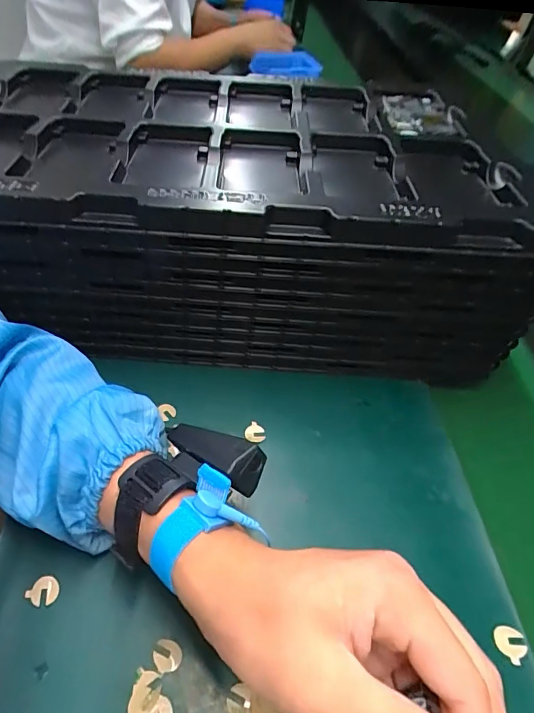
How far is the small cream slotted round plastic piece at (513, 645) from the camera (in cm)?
27.3
